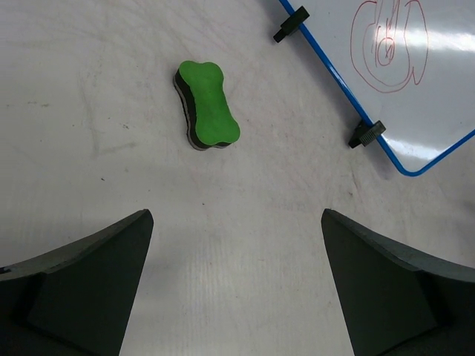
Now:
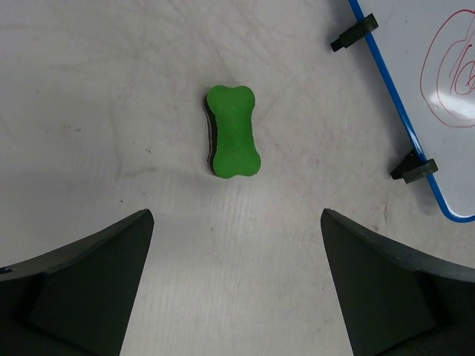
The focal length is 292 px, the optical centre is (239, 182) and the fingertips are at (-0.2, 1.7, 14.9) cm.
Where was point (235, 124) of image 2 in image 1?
[209, 94]
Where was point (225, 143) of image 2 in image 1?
[204, 111]
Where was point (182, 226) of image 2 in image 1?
[172, 203]
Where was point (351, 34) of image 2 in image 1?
[290, 22]
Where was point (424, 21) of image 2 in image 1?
[342, 11]
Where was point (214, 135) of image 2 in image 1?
[191, 106]
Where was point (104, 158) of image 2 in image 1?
[78, 134]
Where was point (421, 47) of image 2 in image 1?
[345, 31]
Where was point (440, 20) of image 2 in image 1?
[353, 9]
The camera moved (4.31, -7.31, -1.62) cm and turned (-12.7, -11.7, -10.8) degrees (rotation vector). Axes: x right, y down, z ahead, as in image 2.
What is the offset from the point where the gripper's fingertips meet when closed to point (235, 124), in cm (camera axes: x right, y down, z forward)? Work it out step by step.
In image 1: (209, 94)
Lens distortion: small
With the camera's turn undone = (209, 94) rotated by (12.7, 11.7, 10.8) degrees = (294, 18)
Shift in y = 18 − 124 = -106 px
Pixels from centre = 18 − 182 = -164 px
Depth = (focal length × move down − pixels from centre × move ahead) / shift = (292 × (-7.31) − (-164) × (-1.62)) / (-106) = (-2134.52 − 265.68) / (-106) = -2400.2 / (-106) = 22.6 cm
Right of the camera = (x − centre x) × depth / focal length = (235 − 239) × 22.6 / 292 = -0.3 cm
Down from the camera = (y − centre y) × depth / focal length = (124 − 182) × 22.6 / 292 = -4.5 cm
Offset = (right, down, depth) − fingertips = (-0.3, -4.5, 22.6) − (-0.2, 1.7, 14.9) = (-0.1, -6.2, 7.7) cm
Between the fingers? no
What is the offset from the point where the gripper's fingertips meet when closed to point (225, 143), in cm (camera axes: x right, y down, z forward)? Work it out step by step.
In image 1: (204, 111)
Lens distortion: small
With the camera's turn undone = (204, 111) rotated by (12.7, 11.7, 10.8) degrees = (285, 37)
Shift in y = 37 − 143 = -106 px
Pixels from centre = 37 − 182 = -145 px
Depth = (focal length × move down − pixels from centre × move ahead) / shift = (292 × (-7.31) − (-145) × (-1.62)) / (-106) = (-2134.52 − 234.9) / (-106) = -2369.42 / (-106) = 22.4 cm
Right of the camera = (x − centre x) × depth / focal length = (225 − 239) × 22.4 / 292 = -1.1 cm
Down from the camera = (y − centre y) × depth / focal length = (143 − 182) × 22.4 / 292 = -3.0 cm
Offset = (right, down, depth) − fingertips = (-1.1, -3.0, 22.4) − (-0.2, 1.7, 14.9) = (-0.9, -4.7, 7.5) cm
Between the fingers? no
